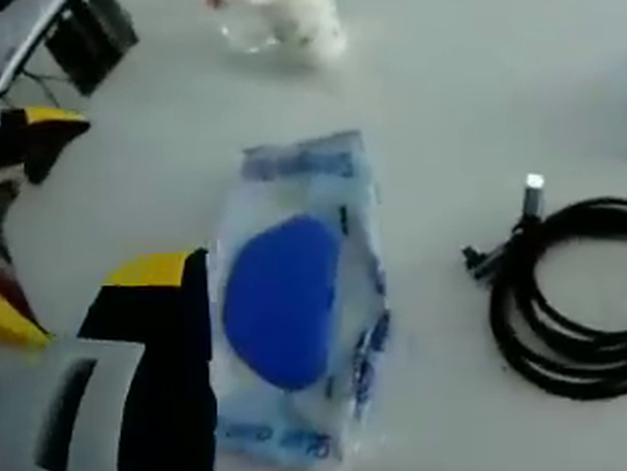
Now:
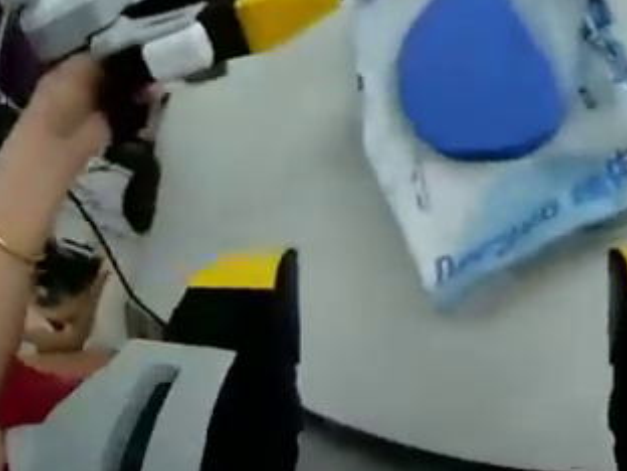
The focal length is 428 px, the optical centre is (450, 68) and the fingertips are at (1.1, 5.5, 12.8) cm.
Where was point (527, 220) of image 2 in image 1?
[250, 428]
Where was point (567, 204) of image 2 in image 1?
[276, 438]
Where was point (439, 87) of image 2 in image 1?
[252, 298]
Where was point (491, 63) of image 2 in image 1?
[290, 310]
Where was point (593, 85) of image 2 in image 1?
[338, 381]
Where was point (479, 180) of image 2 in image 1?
[243, 378]
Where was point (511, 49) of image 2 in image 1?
[308, 312]
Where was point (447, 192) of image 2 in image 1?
[223, 368]
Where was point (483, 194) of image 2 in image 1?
[240, 389]
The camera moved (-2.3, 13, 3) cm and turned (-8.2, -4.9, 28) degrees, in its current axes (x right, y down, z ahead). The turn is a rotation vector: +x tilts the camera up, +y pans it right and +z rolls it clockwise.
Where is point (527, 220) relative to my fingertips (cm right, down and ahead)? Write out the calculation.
In image 1: (250, 428)
Lens distortion: too large to triangulate
Estimated depth: about 14.2 cm
Right of the camera: about 2.7 cm
Down from the camera: about 5.3 cm
Offset = (right, down, depth) - fingertips = (2.7, 5.3, 14.2) - (1.1, 5.5, 12.8) = (1.6, -0.2, 1.4) cm
Is that point where the fingertips would close? maybe
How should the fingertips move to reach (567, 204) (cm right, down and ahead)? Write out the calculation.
In image 1: (276, 438)
Lens distortion: too large to triangulate
Estimated depth: about 13.6 cm
Right of the camera: about 4.0 cm
Down from the camera: about 4.6 cm
Offset = (right, down, depth) - fingertips = (4.0, 4.6, 13.6) - (1.1, 5.5, 12.8) = (2.9, -0.9, 0.8) cm
Is that point where the fingertips would close? maybe
